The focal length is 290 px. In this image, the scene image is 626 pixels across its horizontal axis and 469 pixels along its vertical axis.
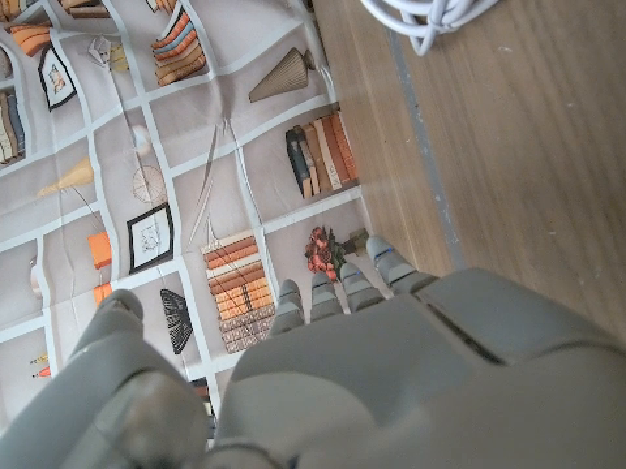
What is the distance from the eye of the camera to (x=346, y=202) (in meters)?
0.518

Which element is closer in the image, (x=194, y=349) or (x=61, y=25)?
(x=194, y=349)

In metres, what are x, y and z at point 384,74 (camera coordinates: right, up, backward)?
(0.068, 0.145, -0.301)

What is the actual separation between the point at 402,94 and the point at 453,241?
12.6cm

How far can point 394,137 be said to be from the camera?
1.024 feet

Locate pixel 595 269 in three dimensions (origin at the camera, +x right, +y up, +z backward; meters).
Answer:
(0.113, -0.013, -0.133)

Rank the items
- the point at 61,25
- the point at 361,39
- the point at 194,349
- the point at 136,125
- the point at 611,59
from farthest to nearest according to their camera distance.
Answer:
the point at 61,25 > the point at 136,125 > the point at 194,349 > the point at 361,39 > the point at 611,59

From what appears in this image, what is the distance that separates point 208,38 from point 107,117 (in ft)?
0.829

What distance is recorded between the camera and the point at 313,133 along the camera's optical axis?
53.0cm

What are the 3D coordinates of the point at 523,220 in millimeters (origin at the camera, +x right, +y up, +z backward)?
(107, 6, -165)

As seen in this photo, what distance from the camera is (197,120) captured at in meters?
0.551

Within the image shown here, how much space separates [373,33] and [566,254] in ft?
0.827

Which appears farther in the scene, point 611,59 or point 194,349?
point 194,349

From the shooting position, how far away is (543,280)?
162 millimetres

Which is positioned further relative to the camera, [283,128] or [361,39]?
[283,128]

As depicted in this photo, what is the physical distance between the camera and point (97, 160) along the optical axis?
0.541 metres

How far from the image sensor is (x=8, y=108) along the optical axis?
22.94 inches

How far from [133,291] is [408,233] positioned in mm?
484

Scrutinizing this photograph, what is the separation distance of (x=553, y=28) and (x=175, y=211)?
0.541 metres

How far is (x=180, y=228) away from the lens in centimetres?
52.1

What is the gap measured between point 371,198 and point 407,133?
18.6cm

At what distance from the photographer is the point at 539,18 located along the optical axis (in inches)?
5.12

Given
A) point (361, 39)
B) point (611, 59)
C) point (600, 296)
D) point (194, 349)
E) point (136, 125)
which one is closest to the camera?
point (611, 59)
